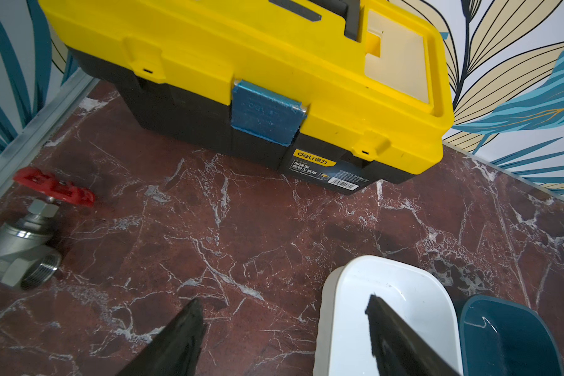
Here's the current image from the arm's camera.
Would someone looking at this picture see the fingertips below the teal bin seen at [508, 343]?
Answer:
no
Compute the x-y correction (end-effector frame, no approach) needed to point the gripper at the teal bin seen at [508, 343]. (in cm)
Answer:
right: 34.4 / down: 26.0
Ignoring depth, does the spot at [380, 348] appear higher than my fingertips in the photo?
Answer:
no
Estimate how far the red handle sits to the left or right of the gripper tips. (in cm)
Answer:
left: 22.3
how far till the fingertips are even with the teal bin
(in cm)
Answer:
12.4
